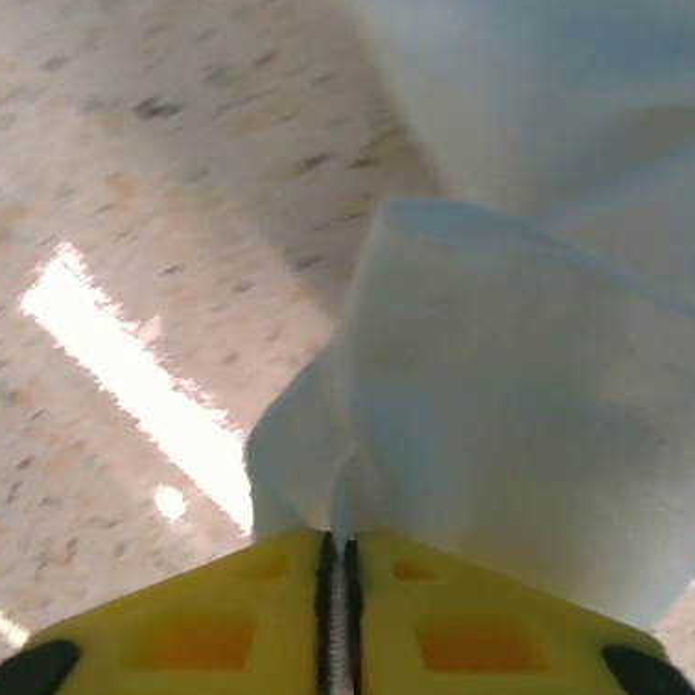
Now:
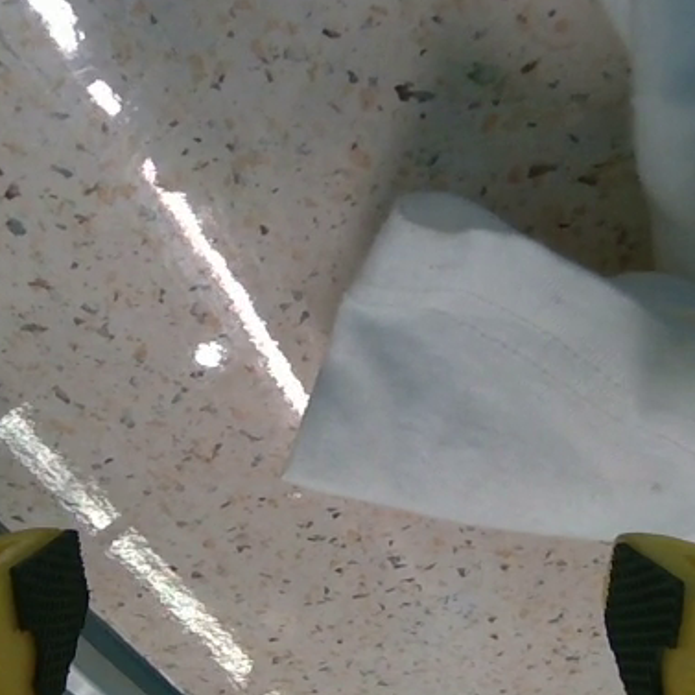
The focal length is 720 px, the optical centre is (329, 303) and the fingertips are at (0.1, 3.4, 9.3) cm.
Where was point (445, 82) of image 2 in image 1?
[184, 91]
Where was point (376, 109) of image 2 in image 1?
[124, 134]
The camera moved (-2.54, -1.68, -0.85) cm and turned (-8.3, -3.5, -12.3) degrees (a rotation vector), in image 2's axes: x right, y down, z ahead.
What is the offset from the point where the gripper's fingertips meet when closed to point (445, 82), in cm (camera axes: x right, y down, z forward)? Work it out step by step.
Match in image 1: (184, 91)
Lens distortion: small
Without the rotation = (184, 91) rotated by (8.3, 3.5, 12.3) degrees = (284, -48)
Shift in x = 284 - 445 = -161 px
Pixels from centre = 284 - 329 = -45 px
Depth = (focal length * move right - pixels from centre * move ahead) / shift = (720 * (-2.54) - (-45) * (-0.85)) / (-161) = (-1828.8 - 38.25) / (-161) = -1867.05 / (-161) = 11.6 cm
Right of the camera = (x - centre x) * depth / focal length = (445 - 329) * 11.6 / 720 = 1.9 cm
Down from the camera = (y - centre y) * depth / focal length = (82 - 303) * 11.6 / 720 = -3.6 cm
Offset = (right, down, depth) - fingertips = (1.9, -3.6, 11.6) - (0.1, 3.4, 9.3) = (1.8, -7.0, 2.3) cm
Between the fingers? no
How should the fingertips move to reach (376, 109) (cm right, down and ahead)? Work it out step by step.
Match in image 1: (124, 134)
Lens distortion: small
Without the rotation = (124, 134) rotated by (8.3, 3.5, 12.3) degrees = (215, -14)
Shift in x = 215 - 376 = -161 px
Pixels from centre = 215 - 329 = -114 px
Depth = (focal length * move right - pixels from centre * move ahead) / shift = (720 * (-2.54) - (-114) * (-0.85)) / (-161) = (-1828.8 - 96.9) / (-161) = -1925.7 / (-161) = 12.0 cm
Right of the camera = (x - centre x) * depth / focal length = (376 - 329) * 12.0 / 720 = 0.8 cm
Down from the camera = (y - centre y) * depth / focal length = (109 - 303) * 12.0 / 720 = -3.2 cm
Offset = (right, down, depth) - fingertips = (0.8, -3.2, 12.0) - (0.1, 3.4, 9.3) = (0.7, -6.6, 2.7) cm
Between the fingers? no
